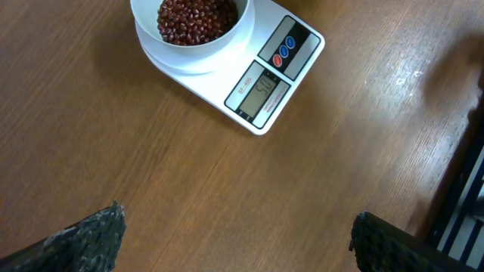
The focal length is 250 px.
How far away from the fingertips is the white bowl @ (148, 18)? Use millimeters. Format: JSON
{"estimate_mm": 253}

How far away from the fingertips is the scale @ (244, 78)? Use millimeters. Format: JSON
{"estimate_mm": 225}

